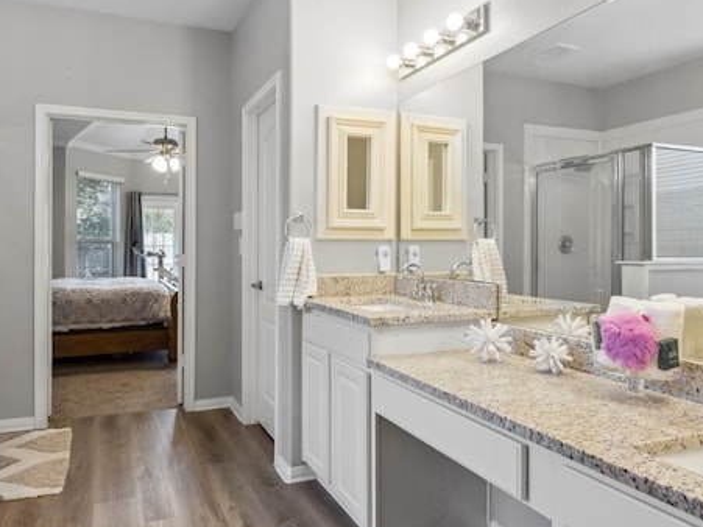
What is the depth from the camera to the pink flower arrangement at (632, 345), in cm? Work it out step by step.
Edges: (629, 311), (629, 371)
True size across the view ≈ 14.8 cm
Size in pixels = 371 - 311 = 60 px
Focal length ≈ 500 px
Depth = focal length × true size / size in pixels = 500 × 14.8 / 60 = 123.3 cm
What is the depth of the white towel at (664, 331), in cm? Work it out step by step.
Edges: (593, 346), (683, 346)
True size across the view ≈ 22.9 cm
Size in pixels = 683 - 593 = 90 px
Depth = focal length × true size / size in pixels = 500 × 22.9 / 90 = 127.2 cm
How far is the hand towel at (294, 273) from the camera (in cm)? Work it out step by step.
Edges: (306, 237), (296, 307)
True size across the view ≈ 34.7 cm
Size in pixels = √((306 - 296)² + (307 - 237)²) = 71 px
Depth = focal length × true size / size in pixels = 500 × 34.7 / 71 = 244.4 cm
